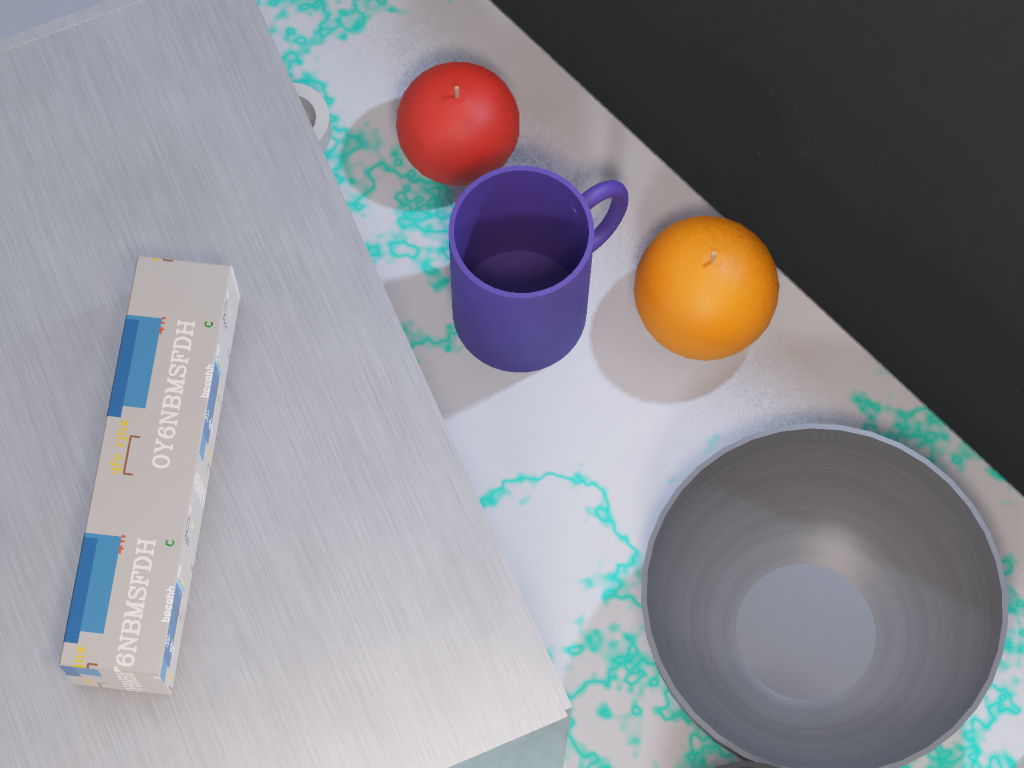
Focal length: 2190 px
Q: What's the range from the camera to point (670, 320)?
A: 4.1 ft
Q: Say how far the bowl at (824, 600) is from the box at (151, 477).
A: 1.4 ft
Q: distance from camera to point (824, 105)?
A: 4.6 ft
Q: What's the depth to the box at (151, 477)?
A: 3.2 ft
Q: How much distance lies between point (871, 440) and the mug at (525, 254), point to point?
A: 0.8 ft
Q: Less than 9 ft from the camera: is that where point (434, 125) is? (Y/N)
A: Y
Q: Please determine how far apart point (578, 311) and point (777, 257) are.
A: 1.4 ft
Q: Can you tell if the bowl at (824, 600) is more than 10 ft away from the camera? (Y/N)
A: N
